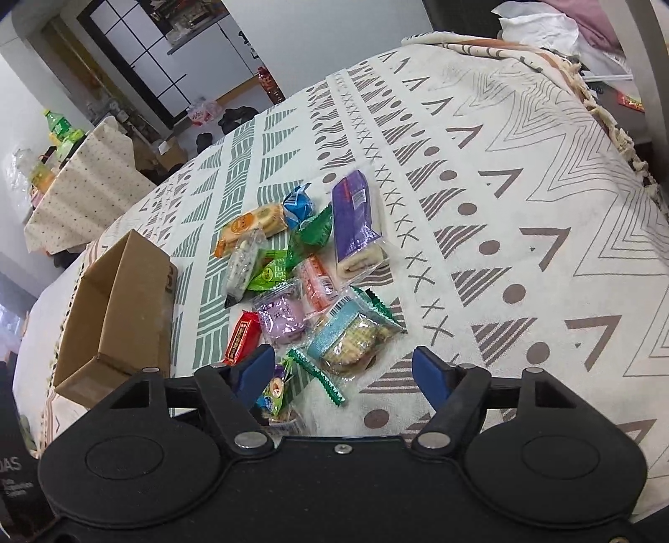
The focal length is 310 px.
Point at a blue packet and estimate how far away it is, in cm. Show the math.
Pixel: (298, 206)
Edges: (284, 208), (313, 205)
Span in the image = sqrt((313 - 284)**2 + (208 - 205)**2) = 29 px
True span ~ 3.1 cm
Depth = focal length * true span / span in the image = 310 * 3.1 / 29 = 33.1 cm
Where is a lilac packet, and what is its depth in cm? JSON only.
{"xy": [351, 202], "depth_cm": 28.7}
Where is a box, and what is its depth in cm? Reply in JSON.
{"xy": [117, 332], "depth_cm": 25.0}
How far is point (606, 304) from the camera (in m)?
0.156
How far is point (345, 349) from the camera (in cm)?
21.4
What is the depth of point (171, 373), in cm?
30.3
